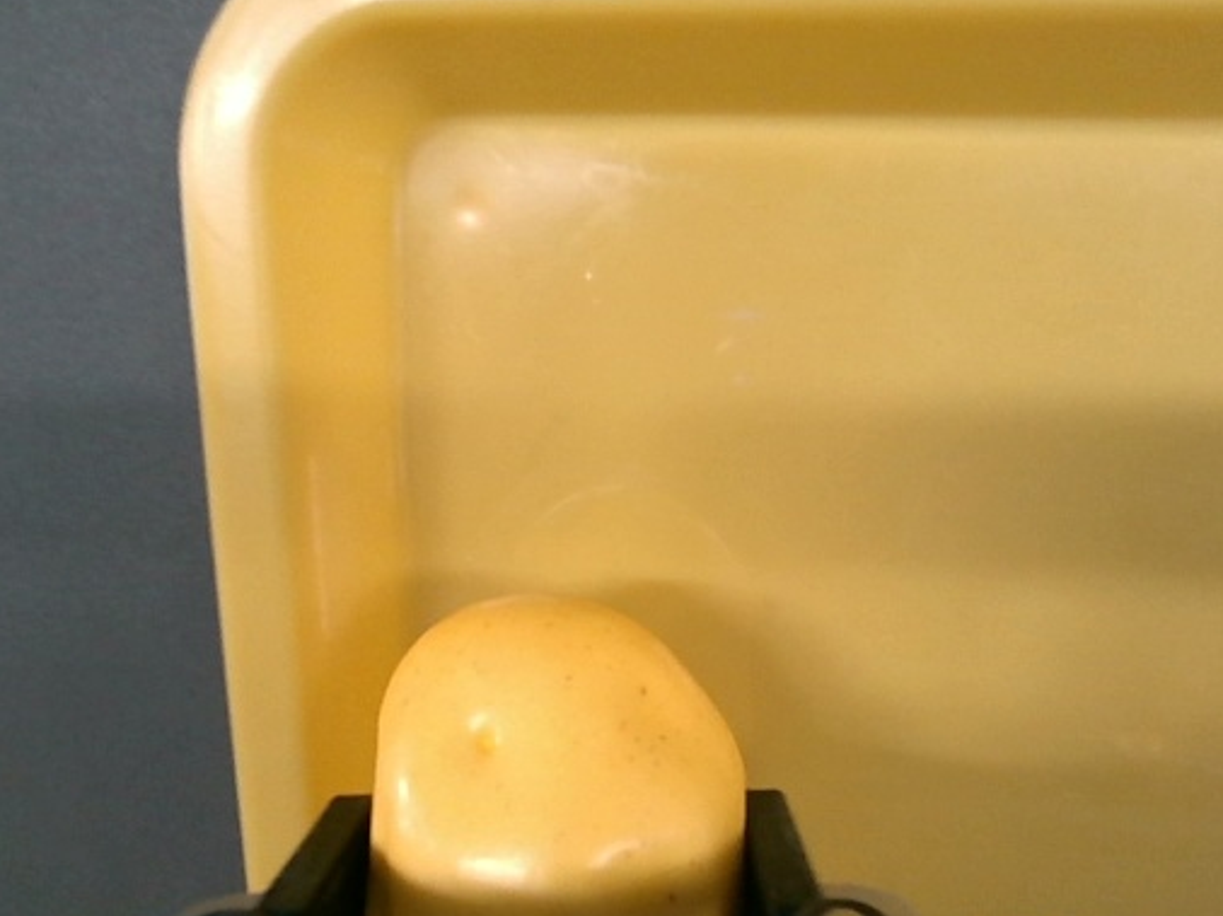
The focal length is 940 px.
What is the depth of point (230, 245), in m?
0.146
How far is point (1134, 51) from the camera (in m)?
0.136
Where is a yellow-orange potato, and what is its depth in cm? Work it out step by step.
Position in the image: (552, 851)
Opposite edges: (369, 842), (744, 850)
Apparent size = √((744 - 369)² + (850 - 842)²) = 375 px
Actual size ≈ 5.5 cm
Depth = focal length × actual size / apparent size = 940 × 5.5 / 375 = 13.8 cm
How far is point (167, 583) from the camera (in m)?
0.200
